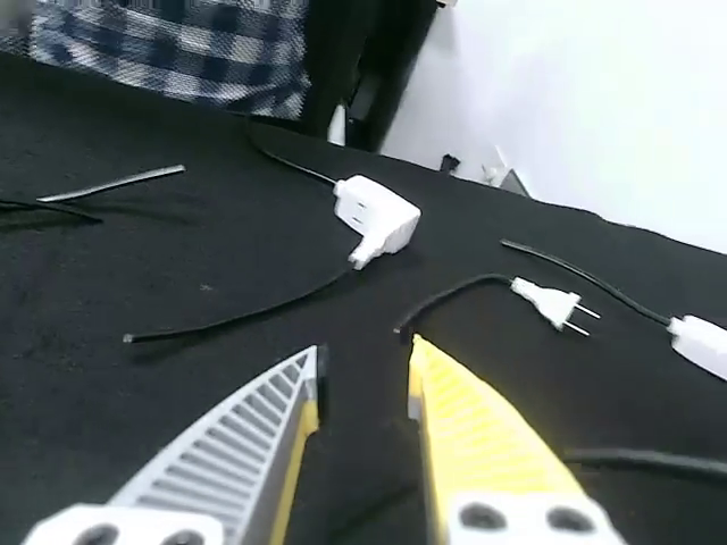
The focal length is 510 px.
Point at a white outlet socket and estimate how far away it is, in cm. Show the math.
Location: (376, 215)
Edge pixels: (347, 225), (414, 205)
Span in the image = √((414 - 347)² + (225 - 205)²) = 70 px
Real span ≈ 4.4 cm
Depth = focal length × real span / span in the image = 510 × 4.4 / 70 = 32.1 cm
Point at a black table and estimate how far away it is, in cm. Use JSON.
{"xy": [172, 249], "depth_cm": 26.2}
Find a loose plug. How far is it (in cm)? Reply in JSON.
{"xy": [551, 304], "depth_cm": 31.8}
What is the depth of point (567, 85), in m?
1.258
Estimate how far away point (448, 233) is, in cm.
36.0
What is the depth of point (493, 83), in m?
1.546
